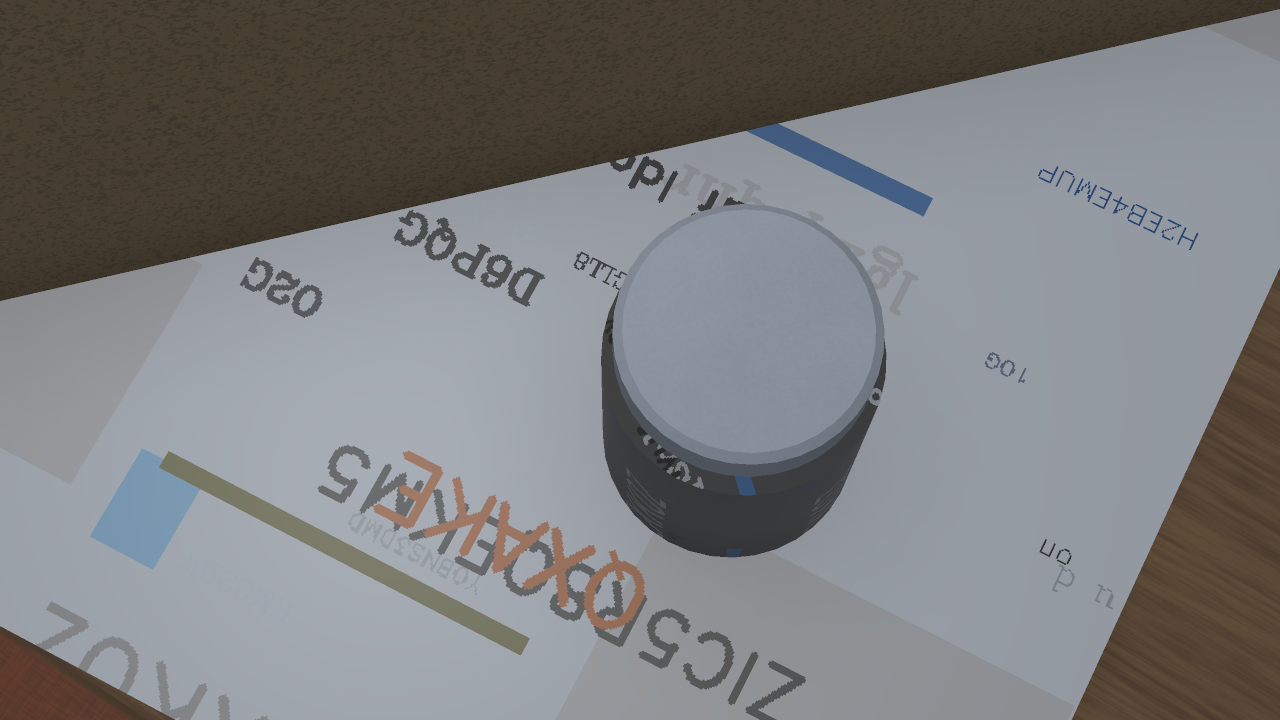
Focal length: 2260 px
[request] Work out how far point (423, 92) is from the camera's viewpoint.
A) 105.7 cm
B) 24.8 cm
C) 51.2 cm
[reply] C) 51.2 cm
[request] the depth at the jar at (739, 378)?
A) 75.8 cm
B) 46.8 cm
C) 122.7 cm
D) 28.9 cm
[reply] B) 46.8 cm
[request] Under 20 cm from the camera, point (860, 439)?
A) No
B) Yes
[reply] A) No
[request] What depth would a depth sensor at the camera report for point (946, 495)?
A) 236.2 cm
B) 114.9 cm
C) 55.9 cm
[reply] C) 55.9 cm
